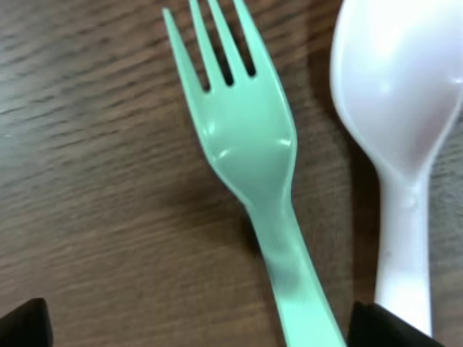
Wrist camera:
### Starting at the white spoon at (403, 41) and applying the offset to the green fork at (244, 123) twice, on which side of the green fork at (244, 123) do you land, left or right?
Left.

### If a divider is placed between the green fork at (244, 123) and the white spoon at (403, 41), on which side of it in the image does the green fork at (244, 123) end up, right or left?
Left.

